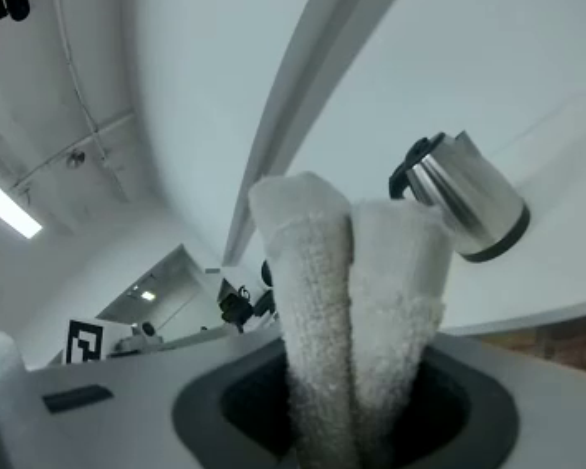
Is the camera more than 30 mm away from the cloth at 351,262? yes
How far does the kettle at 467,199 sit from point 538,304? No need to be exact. 176 mm
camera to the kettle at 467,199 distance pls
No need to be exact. 308 mm
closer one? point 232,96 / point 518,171 point 518,171
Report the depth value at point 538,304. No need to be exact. 206 mm
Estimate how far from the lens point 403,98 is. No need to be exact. 658 mm
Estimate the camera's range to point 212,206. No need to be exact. 2165 mm
